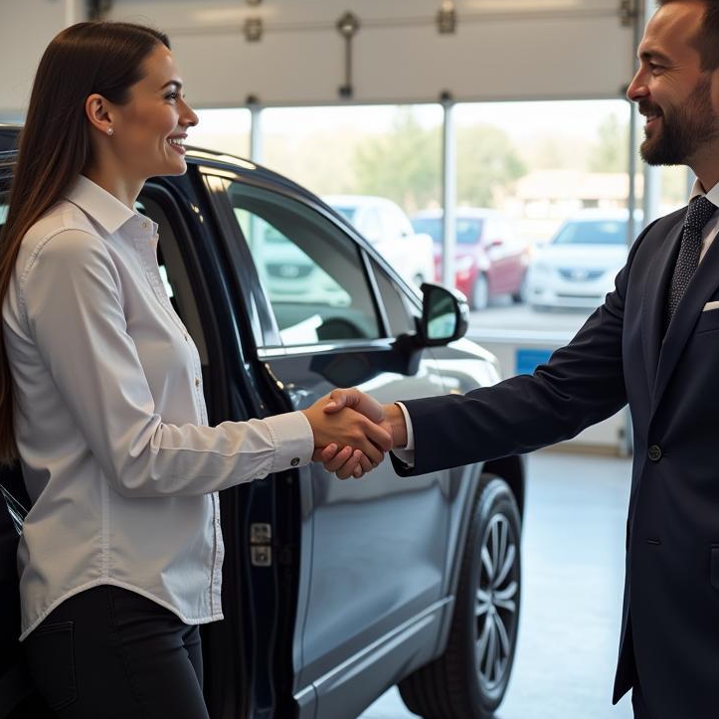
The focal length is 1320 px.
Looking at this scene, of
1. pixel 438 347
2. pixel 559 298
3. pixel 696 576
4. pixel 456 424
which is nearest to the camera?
pixel 696 576

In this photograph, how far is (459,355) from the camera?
380 centimetres

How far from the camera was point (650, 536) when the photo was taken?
1813 millimetres

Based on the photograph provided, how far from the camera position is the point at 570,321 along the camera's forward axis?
32.5 ft

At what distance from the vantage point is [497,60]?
9.61m

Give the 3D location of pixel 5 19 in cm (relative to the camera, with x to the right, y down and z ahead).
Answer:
(-307, -295, 1130)

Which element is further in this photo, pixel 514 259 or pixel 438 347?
pixel 514 259

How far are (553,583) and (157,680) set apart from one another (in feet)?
13.0

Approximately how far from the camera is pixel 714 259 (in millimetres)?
1782

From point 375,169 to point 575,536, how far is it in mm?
4531

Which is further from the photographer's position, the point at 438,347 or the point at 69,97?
the point at 438,347

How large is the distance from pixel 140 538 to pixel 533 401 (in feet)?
2.43

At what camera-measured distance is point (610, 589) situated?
5.50 m

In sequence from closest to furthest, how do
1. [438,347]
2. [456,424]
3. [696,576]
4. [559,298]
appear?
1. [696,576]
2. [456,424]
3. [438,347]
4. [559,298]

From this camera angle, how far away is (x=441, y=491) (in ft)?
11.2

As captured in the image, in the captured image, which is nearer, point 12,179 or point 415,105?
point 12,179

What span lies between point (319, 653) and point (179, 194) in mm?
1006

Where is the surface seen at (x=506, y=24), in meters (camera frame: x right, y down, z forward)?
(1.07, -2.44, 9.52)

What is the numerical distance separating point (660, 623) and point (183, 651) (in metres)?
0.66

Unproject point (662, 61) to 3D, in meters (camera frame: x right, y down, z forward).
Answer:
(0.43, -0.42, 1.84)

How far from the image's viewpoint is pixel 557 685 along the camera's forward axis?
4.29 meters

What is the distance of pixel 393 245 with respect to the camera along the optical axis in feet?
32.9

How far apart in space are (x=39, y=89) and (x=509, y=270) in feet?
27.5
